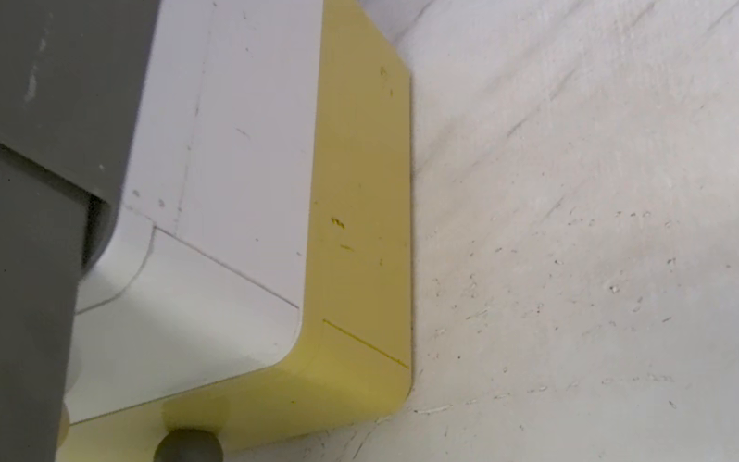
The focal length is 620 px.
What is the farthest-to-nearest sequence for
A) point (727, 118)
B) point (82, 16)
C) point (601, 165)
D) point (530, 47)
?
1. point (530, 47)
2. point (601, 165)
3. point (727, 118)
4. point (82, 16)

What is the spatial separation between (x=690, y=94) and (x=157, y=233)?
22.0 centimetres

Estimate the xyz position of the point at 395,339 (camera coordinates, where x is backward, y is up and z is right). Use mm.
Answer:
(-290, -47, 13)

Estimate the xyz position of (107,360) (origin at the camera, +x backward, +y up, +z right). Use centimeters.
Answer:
(-23.8, -4.4, -8.7)

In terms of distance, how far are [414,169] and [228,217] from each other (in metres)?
0.143

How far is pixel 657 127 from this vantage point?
27.0 centimetres

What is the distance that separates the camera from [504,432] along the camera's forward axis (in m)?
0.250

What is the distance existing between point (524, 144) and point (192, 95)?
15.4cm

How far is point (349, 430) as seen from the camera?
0.989 feet

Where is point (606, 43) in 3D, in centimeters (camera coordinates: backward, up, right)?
(-30.9, 8.7, 11.9)

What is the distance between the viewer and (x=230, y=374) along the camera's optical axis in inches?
9.72

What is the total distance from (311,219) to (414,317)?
0.241 ft

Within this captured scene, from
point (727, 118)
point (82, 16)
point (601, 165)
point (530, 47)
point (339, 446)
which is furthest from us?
point (530, 47)

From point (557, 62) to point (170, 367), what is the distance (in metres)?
0.224

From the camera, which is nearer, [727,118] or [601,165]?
[727,118]

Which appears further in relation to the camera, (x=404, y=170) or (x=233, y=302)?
(x=404, y=170)

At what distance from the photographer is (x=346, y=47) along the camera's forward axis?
1.095ft

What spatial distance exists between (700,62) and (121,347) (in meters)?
0.258

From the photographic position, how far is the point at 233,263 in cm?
22.7

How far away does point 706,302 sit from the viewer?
221 millimetres

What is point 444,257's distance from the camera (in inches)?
12.33

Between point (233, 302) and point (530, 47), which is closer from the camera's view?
point (233, 302)

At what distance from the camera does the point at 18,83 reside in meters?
0.187
